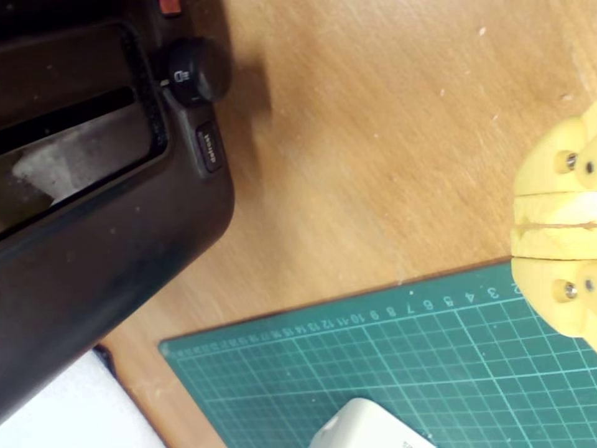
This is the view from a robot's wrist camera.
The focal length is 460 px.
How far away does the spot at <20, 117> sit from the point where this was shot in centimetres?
~17 centimeters.
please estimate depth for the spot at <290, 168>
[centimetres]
~31 centimeters.
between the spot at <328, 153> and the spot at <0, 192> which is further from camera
The spot at <328, 153>.
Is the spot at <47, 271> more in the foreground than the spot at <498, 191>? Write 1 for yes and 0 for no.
1
